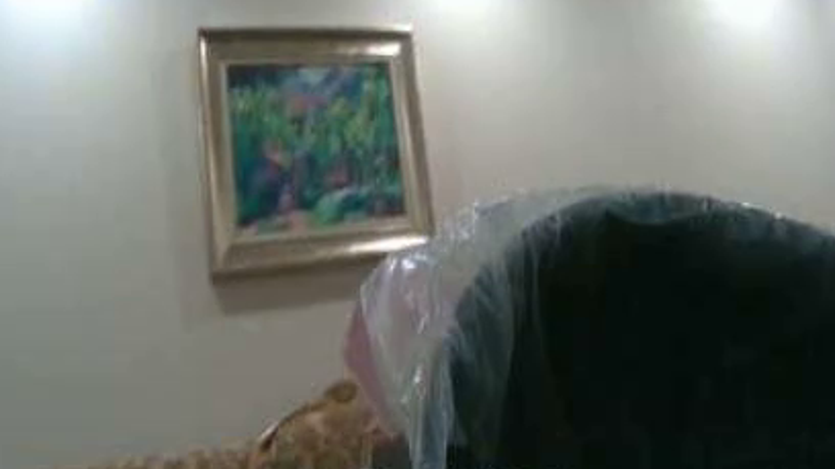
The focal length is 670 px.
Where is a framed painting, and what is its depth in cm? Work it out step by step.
Pixel: (318, 144)
Edges: (205, 154), (422, 140)
Apparent size = √((422 - 205)² + (154 - 140)²) = 217 px
True size ≈ 76.4 cm
Depth = focal length × true size / apparent size = 670 × 76.4 / 217 = 235.9 cm
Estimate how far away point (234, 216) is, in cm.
220.5
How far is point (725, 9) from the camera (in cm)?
300.1
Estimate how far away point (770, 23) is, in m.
3.060
